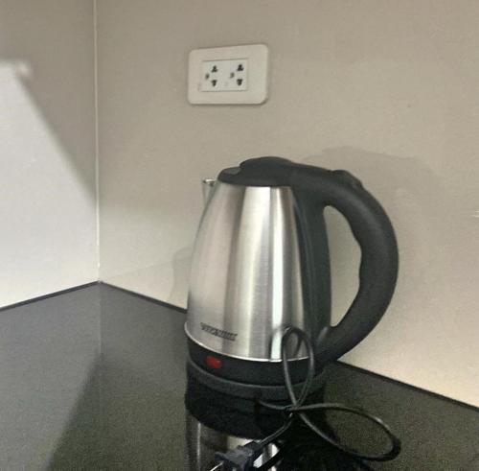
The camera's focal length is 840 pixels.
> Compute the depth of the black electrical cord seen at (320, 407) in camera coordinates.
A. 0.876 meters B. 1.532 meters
A. 0.876 meters
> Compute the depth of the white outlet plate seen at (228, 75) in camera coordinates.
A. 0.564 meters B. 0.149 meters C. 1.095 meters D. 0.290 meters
C. 1.095 meters
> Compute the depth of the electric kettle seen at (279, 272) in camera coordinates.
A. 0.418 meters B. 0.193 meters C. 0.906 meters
C. 0.906 meters
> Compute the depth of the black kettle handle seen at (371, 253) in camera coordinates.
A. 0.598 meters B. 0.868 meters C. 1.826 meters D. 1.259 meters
B. 0.868 meters
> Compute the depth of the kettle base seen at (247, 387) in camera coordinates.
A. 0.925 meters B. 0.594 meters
A. 0.925 meters
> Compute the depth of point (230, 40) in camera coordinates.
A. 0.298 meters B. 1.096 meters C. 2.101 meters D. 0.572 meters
B. 1.096 meters
